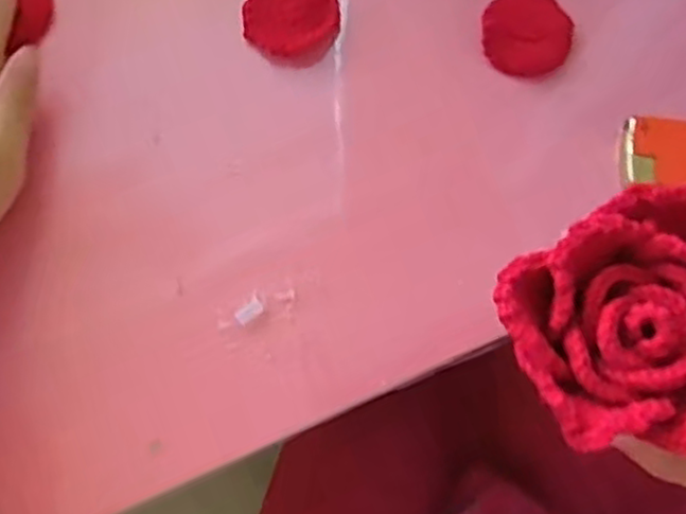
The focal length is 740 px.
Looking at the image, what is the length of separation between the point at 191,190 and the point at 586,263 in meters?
0.72

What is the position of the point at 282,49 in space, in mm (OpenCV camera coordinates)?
(-32, -110, 386)

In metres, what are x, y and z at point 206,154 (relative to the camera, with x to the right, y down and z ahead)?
(-0.165, -0.126, 0.889)

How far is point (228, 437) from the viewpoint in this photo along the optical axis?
901 mm

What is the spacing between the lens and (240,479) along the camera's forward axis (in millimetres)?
1145

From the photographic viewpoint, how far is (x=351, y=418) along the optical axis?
643mm

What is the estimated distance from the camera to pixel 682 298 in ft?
0.73

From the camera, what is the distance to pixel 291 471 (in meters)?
0.63

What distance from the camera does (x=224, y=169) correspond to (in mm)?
909

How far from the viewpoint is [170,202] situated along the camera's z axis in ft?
2.88

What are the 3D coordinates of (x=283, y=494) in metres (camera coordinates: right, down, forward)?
(-0.048, 0.191, 0.613)

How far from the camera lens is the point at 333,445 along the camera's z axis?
2.062ft

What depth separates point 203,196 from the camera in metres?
0.90
